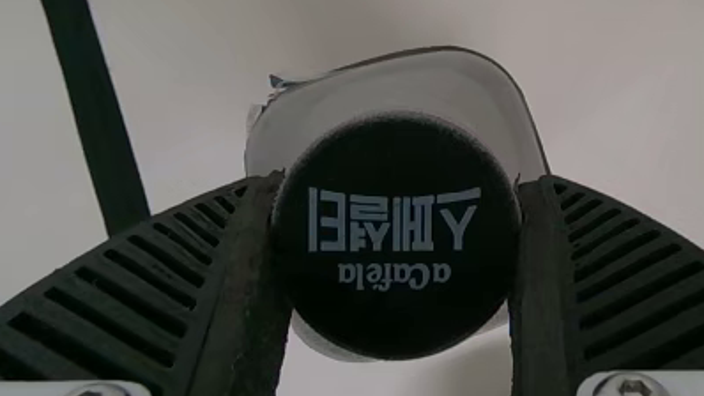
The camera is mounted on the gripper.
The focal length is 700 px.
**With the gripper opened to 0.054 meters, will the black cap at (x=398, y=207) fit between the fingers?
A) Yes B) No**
A

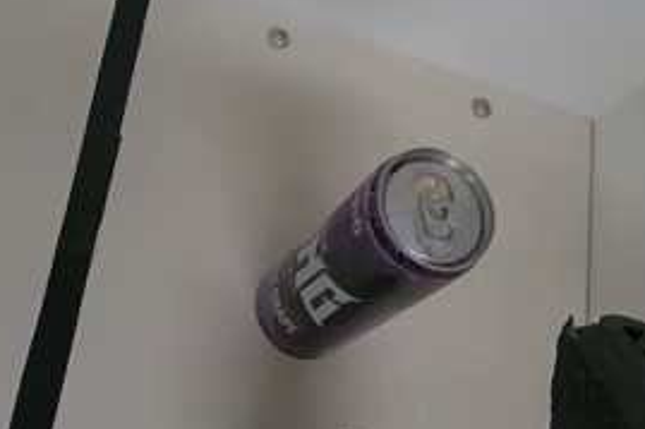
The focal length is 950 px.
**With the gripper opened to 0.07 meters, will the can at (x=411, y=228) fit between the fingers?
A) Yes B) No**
A

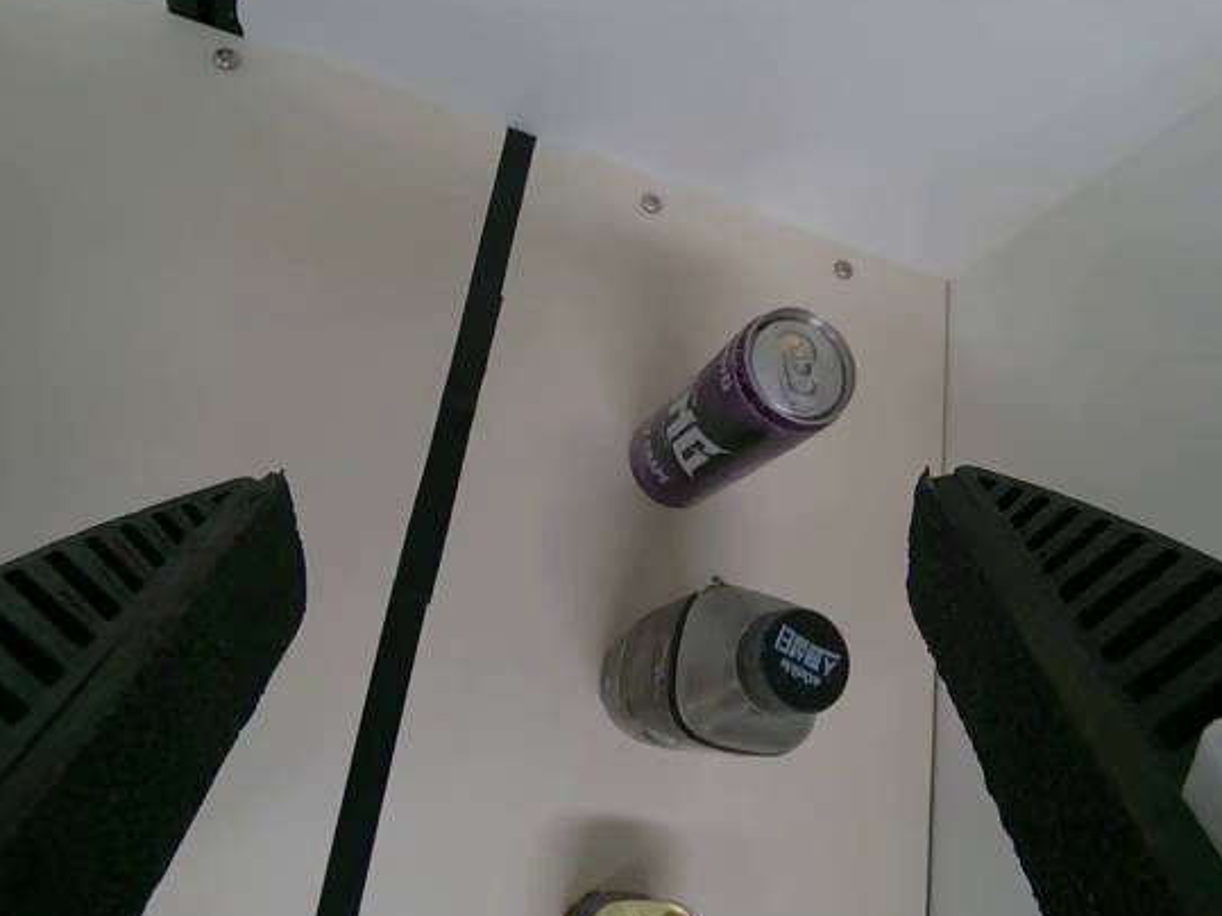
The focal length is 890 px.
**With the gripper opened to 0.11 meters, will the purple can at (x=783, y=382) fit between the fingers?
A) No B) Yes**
B

